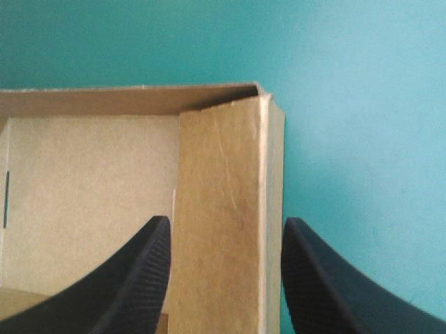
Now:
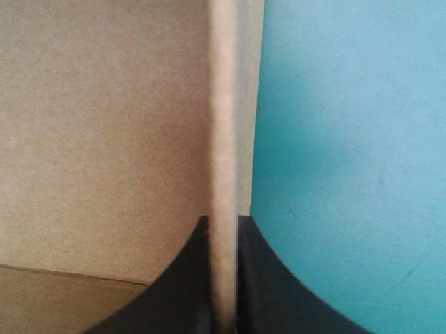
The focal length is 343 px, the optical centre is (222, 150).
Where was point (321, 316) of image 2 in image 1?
on the gripper
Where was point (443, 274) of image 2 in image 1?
[434, 303]
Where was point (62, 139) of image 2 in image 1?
[169, 208]
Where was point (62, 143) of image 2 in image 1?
[169, 211]
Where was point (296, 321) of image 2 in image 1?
on the gripper
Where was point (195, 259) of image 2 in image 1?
on the gripper
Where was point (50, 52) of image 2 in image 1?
[166, 157]
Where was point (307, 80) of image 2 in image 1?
[320, 168]
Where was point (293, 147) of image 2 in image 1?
[315, 211]
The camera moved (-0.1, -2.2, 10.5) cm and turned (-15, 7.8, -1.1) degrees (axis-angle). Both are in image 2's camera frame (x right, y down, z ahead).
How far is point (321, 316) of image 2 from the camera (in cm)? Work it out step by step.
Same point in image 1: it moves with the camera, so can't triangulate
Depth by eye: about 6.6 cm
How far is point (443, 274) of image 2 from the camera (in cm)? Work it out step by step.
Same point in image 1: (434, 303)
Lens distortion: small
Without the rotation = (434, 303) rotated by (15, -7.8, 1.1) degrees = (360, 201)
Shift in x = 360 - 443 = -83 px
Pixels from centre = 360 - 222 = 138 px
Depth = (focal length * move right - pixels from centre * move ahead) / shift = (343 * (-0.1) - 138 * 10.5) / (-83) = (-34.3 - 1449) / (-83) = -1483.3 / (-83) = 17.9 cm
